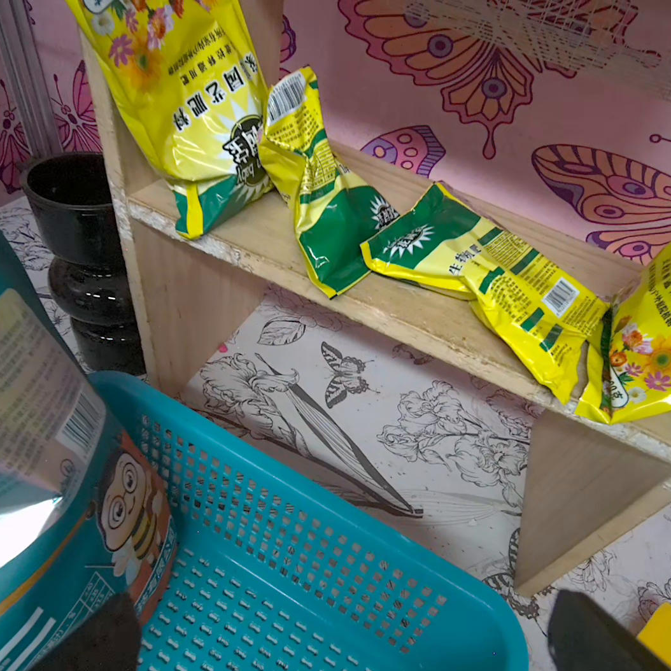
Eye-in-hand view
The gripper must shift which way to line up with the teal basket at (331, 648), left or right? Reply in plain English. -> To center on the teal basket, the arm must translate left.
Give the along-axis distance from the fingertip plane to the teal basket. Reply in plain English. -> In the pointing direction, the distance still to close between the jaws and the teal basket is 146 mm.
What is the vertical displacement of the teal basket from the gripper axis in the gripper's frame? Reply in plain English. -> Measured in the wrist cam image, the teal basket's vertical distance from the end effector's aim line is 236 mm down.
